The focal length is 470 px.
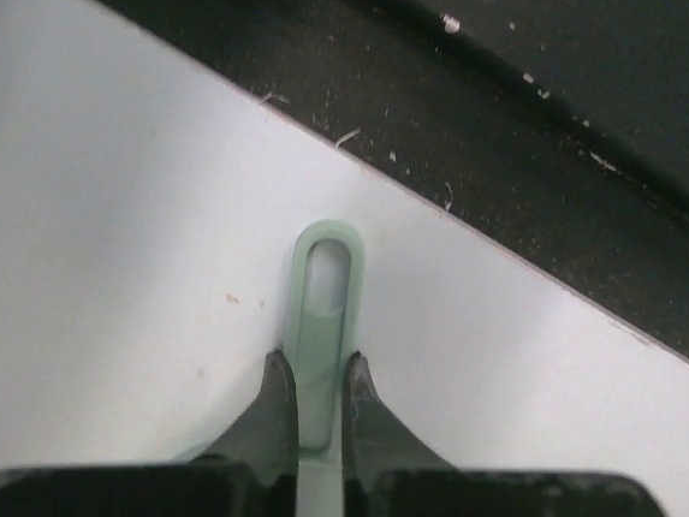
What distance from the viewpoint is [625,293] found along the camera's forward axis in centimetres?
14.6

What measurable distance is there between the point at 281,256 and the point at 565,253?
0.278ft

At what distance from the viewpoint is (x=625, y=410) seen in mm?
165

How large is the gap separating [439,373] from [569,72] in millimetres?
98

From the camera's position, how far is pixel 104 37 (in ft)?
0.40

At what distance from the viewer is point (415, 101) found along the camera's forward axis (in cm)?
12.5

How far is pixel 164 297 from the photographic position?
0.15 m

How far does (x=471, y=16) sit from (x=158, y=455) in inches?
6.95

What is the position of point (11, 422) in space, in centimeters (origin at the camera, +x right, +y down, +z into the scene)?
(-12.3, 6.1, 17.0)

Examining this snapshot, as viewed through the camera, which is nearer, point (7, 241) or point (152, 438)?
point (7, 241)

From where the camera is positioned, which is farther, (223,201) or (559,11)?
(223,201)

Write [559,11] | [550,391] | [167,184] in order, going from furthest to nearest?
[550,391] → [167,184] → [559,11]

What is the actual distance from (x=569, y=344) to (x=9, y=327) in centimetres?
18.7

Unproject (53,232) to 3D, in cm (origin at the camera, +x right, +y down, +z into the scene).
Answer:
(-9.0, -0.8, 14.2)

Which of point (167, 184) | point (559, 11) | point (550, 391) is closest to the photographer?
point (559, 11)

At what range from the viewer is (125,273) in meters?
0.14

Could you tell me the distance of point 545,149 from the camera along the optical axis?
13.0 centimetres

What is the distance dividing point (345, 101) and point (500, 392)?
0.11 metres

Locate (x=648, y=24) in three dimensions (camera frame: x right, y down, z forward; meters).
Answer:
(0.075, -0.058, 0.115)

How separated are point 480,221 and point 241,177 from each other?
71 millimetres

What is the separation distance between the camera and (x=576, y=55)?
4.71 inches

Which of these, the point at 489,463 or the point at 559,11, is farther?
the point at 489,463

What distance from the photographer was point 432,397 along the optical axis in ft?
0.53
